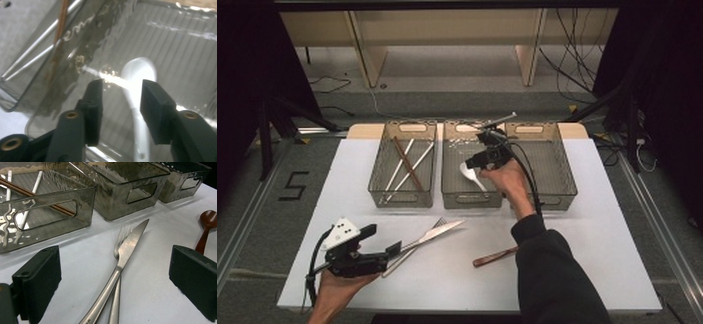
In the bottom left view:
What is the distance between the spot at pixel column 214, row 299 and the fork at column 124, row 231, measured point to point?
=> 213 millimetres.
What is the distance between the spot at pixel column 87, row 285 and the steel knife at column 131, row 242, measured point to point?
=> 93 millimetres.
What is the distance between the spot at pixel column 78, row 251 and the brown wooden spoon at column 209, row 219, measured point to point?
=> 289 millimetres.
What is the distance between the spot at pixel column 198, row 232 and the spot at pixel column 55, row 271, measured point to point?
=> 321 millimetres.
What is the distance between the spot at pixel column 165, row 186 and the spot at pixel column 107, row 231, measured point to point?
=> 196 millimetres.
